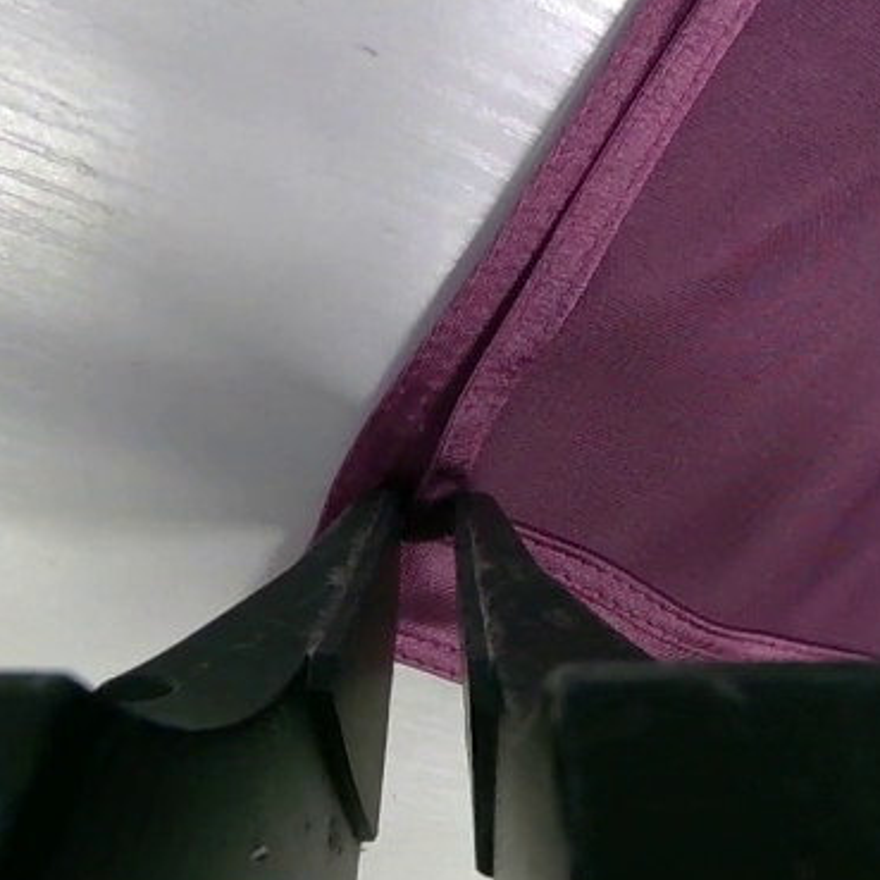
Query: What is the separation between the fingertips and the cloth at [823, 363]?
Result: Estimated at 6.8 cm.
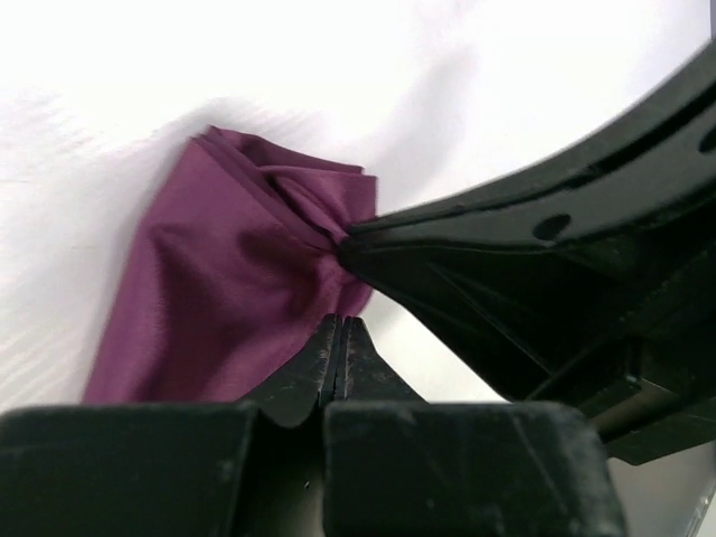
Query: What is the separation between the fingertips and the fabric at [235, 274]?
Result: Estimated at 4.1 cm.
